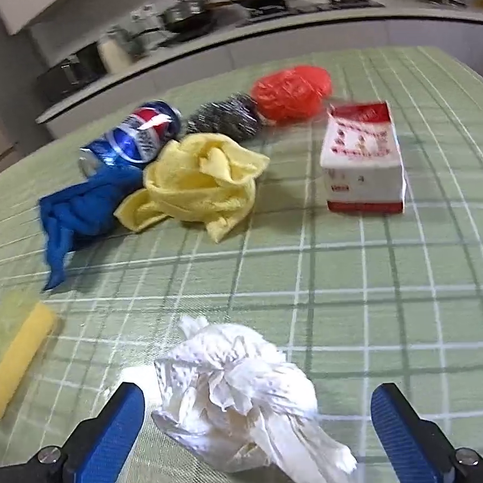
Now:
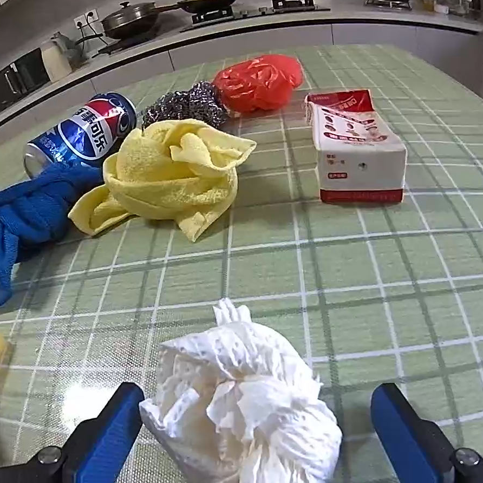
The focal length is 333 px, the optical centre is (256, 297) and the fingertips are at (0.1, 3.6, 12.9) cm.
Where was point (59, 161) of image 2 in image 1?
[109, 164]
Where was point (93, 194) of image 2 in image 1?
[136, 196]
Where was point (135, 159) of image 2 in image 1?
[170, 169]
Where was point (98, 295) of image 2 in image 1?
[135, 283]
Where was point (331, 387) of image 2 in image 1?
[306, 373]
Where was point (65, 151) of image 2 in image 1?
[114, 156]
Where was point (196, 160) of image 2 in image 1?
[217, 173]
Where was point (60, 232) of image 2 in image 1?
[108, 227]
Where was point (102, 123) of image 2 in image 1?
[149, 130]
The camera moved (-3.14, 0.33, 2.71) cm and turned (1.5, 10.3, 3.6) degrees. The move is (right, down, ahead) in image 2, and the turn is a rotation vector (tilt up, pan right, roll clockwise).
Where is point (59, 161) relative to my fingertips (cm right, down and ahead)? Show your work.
In image 1: (109, 164)
Lens distortion: too large to triangulate
Estimated depth: about 21.6 cm
Right of the camera: about -15.8 cm
Down from the camera: about -10.9 cm
Offset = (right, down, depth) - fingertips = (-15.8, -10.9, 21.6) - (0.1, 3.6, 12.9) = (-15.9, -14.5, 8.7) cm
Between the fingers? no
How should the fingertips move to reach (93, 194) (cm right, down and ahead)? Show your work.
In image 1: (136, 196)
Lens distortion: too large to triangulate
Estimated depth: about 20.8 cm
Right of the camera: about -11.6 cm
Down from the camera: about -7.4 cm
Offset = (right, down, depth) - fingertips = (-11.6, -7.4, 20.8) - (0.1, 3.6, 12.9) = (-11.7, -11.0, 7.9) cm
Between the fingers? no
